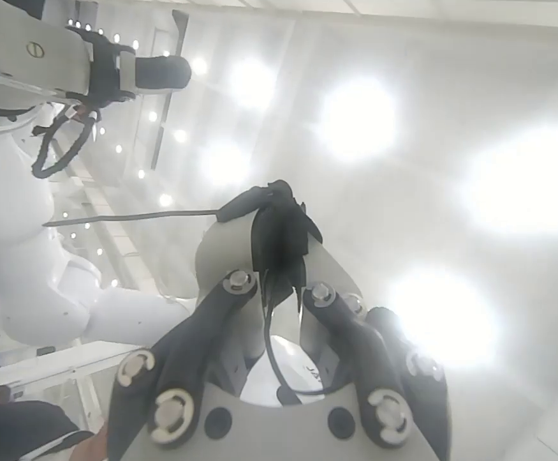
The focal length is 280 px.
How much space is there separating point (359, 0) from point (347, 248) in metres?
3.776

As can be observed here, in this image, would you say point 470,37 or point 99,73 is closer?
point 99,73

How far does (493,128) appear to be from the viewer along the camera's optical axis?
3.574 meters

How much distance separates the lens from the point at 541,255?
11.517ft

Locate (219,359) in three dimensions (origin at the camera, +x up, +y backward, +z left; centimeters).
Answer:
(-3.5, -8.0, 1.6)

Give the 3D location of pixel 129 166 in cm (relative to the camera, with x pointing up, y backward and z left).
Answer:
(140.2, -620.5, 323.0)

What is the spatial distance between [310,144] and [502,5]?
9.265ft

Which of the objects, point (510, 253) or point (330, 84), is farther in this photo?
point (330, 84)

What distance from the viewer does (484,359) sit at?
3958 mm

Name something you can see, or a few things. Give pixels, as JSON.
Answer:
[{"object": "zip tie", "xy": [136, 216]}]

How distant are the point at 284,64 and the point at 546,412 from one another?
6310 millimetres

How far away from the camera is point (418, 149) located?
4.006m

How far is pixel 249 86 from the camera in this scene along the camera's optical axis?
484.1 cm

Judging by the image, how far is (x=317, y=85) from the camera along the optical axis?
179.14 inches

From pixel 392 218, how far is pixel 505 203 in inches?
54.95

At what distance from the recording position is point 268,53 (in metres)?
4.679

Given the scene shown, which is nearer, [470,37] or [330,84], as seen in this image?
[470,37]

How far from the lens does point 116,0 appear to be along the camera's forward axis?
5.918m
